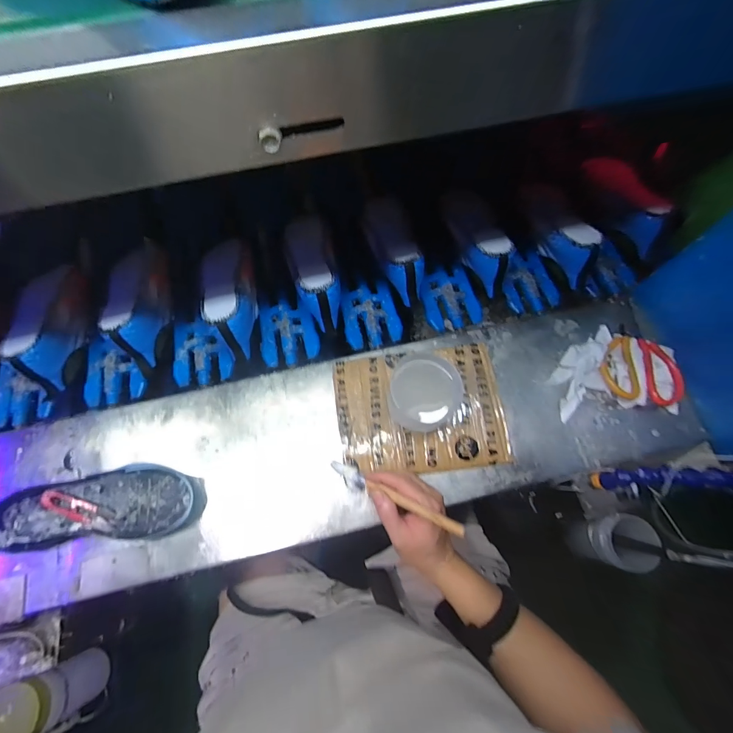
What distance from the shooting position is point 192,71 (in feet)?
1.942

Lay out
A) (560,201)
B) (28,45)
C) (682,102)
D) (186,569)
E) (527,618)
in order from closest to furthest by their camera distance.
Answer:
(28,45) < (527,618) < (186,569) < (682,102) < (560,201)

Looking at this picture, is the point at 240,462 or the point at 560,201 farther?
the point at 560,201

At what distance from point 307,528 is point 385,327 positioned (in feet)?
1.087

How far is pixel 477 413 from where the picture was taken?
1.677ft

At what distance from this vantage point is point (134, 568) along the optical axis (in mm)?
462

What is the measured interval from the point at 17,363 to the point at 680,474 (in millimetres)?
872

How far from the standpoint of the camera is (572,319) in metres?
0.585

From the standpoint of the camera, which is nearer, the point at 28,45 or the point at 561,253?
the point at 28,45

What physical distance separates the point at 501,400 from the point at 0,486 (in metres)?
0.714

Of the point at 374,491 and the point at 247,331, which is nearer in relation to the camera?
the point at 374,491

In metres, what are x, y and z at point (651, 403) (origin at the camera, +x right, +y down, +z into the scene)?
(0.412, 0.054, 0.522)

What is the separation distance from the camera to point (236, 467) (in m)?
0.504

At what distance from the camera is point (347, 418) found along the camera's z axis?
20.07 inches

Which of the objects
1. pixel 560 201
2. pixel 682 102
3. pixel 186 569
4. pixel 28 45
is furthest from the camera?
pixel 560 201

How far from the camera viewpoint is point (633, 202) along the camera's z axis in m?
0.615

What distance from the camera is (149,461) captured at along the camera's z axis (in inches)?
19.71

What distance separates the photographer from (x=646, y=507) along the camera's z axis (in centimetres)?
54.9

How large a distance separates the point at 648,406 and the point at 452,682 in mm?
452

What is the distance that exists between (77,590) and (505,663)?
51.9 centimetres

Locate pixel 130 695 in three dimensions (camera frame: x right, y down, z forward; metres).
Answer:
(-0.635, 0.884, 0.971)

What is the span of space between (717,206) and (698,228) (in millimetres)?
38

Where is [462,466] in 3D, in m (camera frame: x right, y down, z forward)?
(0.131, 0.136, 0.492)
